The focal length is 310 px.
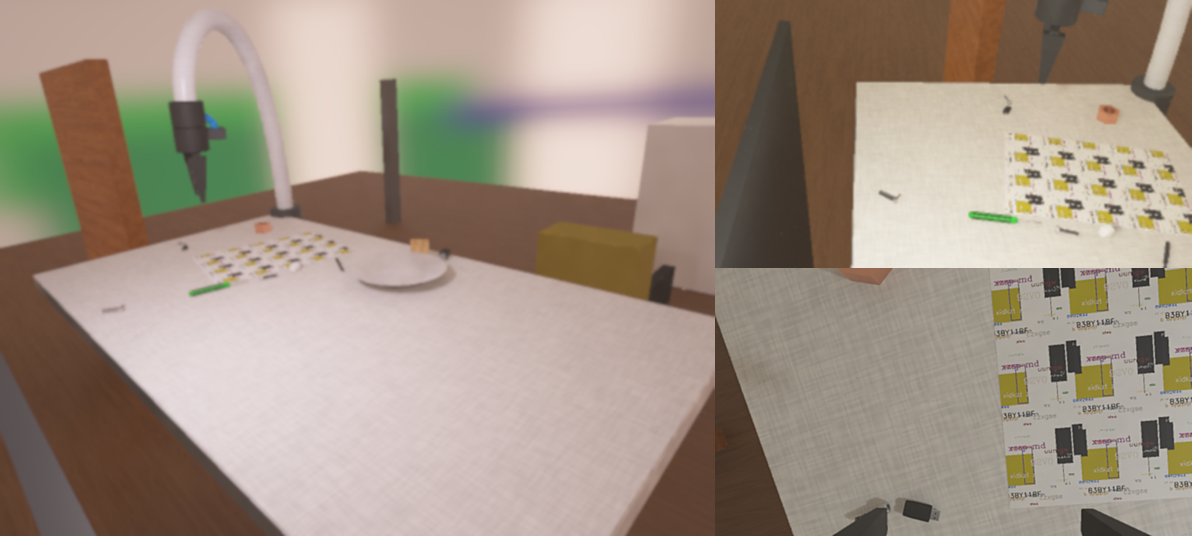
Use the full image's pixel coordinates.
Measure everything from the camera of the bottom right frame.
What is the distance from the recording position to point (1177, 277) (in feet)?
0.726

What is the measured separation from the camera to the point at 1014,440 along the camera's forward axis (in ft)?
0.779

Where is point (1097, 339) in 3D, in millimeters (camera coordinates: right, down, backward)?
(105, -46, -228)

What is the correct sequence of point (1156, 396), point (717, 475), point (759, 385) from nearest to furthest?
point (1156, 396) < point (759, 385) < point (717, 475)

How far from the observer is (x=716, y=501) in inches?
45.79

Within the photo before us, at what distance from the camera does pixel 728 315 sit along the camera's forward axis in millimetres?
247

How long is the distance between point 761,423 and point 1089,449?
257 millimetres

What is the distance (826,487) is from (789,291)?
0.512ft

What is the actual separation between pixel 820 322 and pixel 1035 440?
0.188 metres

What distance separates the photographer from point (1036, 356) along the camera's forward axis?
23.2 centimetres

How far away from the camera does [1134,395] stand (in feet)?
0.751

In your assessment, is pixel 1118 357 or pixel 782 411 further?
pixel 782 411

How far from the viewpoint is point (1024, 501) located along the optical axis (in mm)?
240

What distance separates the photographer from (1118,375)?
0.751ft

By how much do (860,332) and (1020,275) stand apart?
4.99 inches

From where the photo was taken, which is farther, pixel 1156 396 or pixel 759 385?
pixel 759 385

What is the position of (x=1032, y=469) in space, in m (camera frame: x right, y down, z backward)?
(0.060, 0.051, -0.238)
